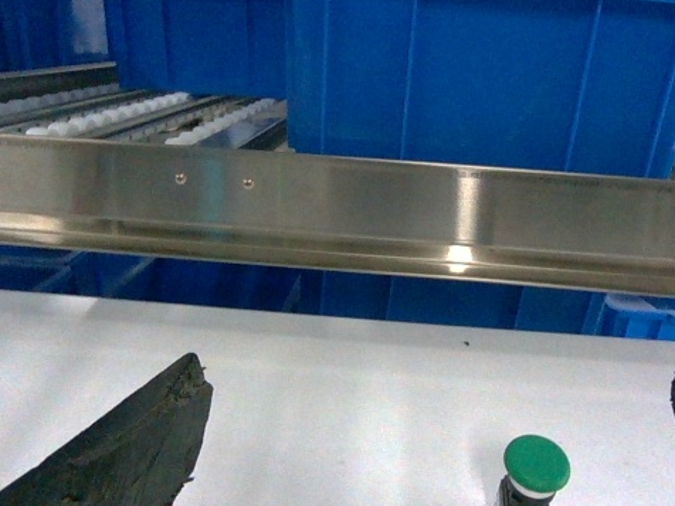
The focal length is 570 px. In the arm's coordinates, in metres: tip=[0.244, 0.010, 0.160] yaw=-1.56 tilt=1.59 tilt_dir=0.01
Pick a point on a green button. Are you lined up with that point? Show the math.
Green button: pixel (532, 492)
Spot straight below the gripper: below the picture
Gap right in the picture ≈ 0.077 m
Gap up in the picture ≈ 0.135 m
Picture right, in the arm's axes = (cos(yaw), sin(yaw)) = (cos(-1.56), sin(-1.56)) = (0.011, -1.000)
Picture up, in the arm's axes = (-sin(yaw), cos(yaw)) = (1.000, 0.011)
Move = gap right × picture right + gap up × picture up = 0.077 × (0.011, -1.000) + 0.135 × (1.000, 0.011) = (0.136, -0.076) m
Target = tip + move = (0.244, 0.010) + (0.136, -0.076) = (0.380, -0.066) m
Distance to move = √(0.136² + (-0.076)²) = 0.156 m
Lined up (within 0.02 m)? 0.156 ≥ 0.02, so no
